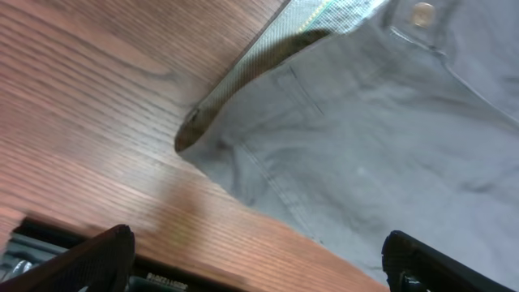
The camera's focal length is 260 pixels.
the grey cloth at pixel column 361, row 144 offset from gripper (L/R) - 9 cm to the right
depth reading for the grey cloth at pixel column 361, row 144 - 25 cm
